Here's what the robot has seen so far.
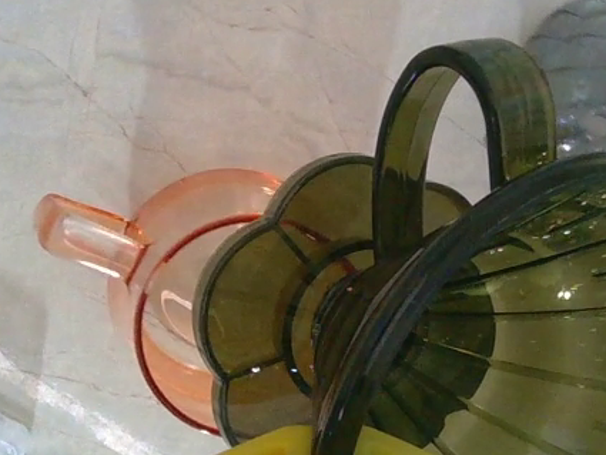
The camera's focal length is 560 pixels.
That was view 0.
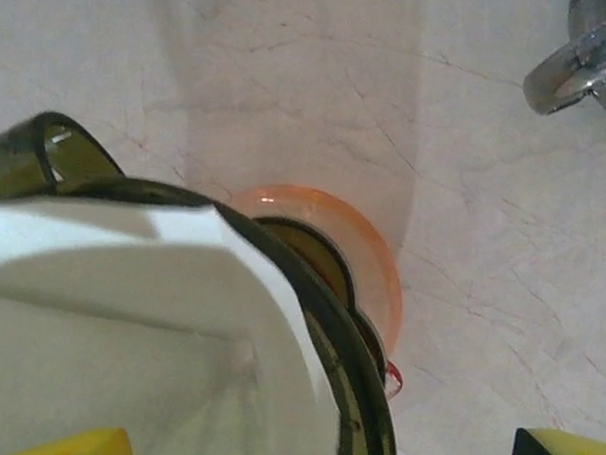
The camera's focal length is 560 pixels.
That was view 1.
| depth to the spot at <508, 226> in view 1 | 24.5 centimetres |
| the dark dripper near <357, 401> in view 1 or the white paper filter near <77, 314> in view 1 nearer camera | the dark dripper |
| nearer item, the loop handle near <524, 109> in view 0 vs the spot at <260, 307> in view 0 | the loop handle near <524, 109> in view 0 |
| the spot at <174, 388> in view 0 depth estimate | 25.7 centimetres |
